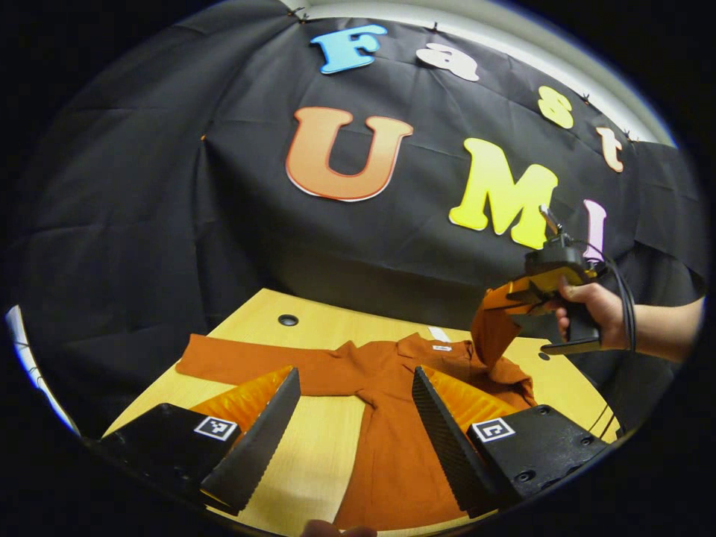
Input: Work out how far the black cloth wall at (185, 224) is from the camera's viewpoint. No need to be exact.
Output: ~53 cm
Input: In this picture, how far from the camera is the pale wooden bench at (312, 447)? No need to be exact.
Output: ~25 cm
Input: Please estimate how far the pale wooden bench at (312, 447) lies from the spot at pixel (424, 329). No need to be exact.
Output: ~53 cm
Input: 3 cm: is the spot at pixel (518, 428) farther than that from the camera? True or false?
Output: True
